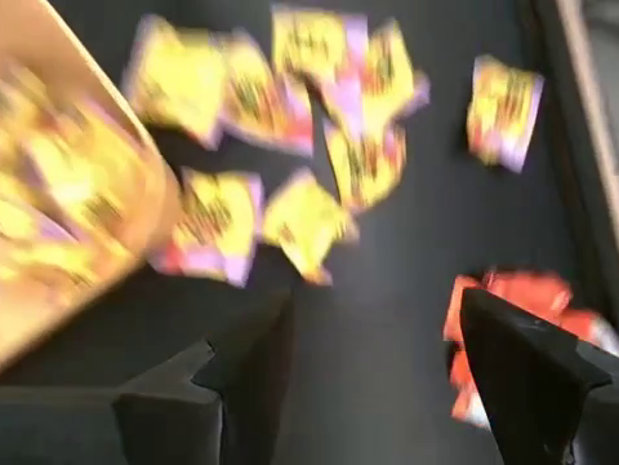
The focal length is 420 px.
depth of point (577, 327)
Answer:
About 306 millimeters from the camera.
Please report the distance between the lens and point (372, 65).
Answer:
328 millimeters, roughly.
How far is point (440, 178) from where the picture was taken?
Answer:
It's roughly 343 millimeters from the lens.
Camera-to-point (5, 25) range?
Answer:
About 269 millimeters.
Estimate the distance that separates point (577, 327) and point (372, 65).
Answer:
I'd say 258 millimeters.
Which is closer: point (240, 384), point (488, 302)?
Answer:
Point (240, 384) is the nearer one.
What's the depth of point (261, 96) in this frame?
Answer:
About 313 millimeters.
